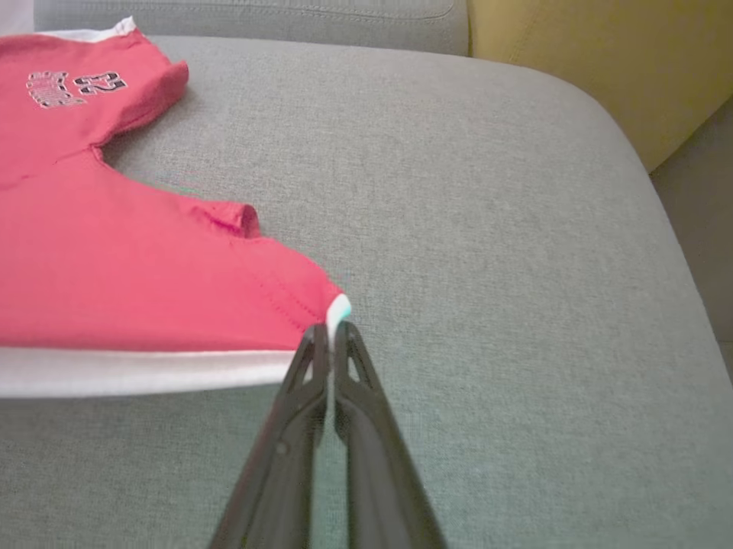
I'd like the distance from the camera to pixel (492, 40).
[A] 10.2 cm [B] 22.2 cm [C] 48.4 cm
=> C
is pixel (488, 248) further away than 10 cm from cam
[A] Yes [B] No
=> A
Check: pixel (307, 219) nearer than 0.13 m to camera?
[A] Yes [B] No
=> B
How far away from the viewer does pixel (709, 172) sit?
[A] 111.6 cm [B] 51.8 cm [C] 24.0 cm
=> B
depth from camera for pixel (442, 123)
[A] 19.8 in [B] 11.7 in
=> B
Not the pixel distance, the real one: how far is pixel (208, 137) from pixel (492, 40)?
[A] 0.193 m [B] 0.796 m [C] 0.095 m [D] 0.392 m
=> D
